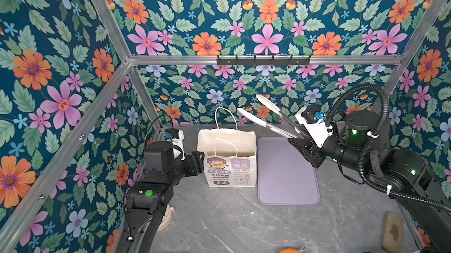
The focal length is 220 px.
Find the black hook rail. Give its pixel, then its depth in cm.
(235, 61), 93.4 cm
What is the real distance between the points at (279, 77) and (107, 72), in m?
0.72
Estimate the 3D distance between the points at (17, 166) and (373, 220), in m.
1.16
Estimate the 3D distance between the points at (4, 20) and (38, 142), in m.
0.29
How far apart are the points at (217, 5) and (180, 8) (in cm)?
13.3
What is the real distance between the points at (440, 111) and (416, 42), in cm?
29.9
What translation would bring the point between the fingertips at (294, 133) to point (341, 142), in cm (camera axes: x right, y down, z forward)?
7.8, 2.6, -11.7
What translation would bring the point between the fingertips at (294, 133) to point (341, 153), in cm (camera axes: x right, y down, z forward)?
7.5, 4.8, -12.5
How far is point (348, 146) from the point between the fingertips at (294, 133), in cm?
17.8
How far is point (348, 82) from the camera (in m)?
1.06
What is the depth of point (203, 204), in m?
0.95
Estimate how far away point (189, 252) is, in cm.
82.5
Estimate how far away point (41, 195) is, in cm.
55.0
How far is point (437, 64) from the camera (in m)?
0.80
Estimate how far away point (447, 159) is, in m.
0.77
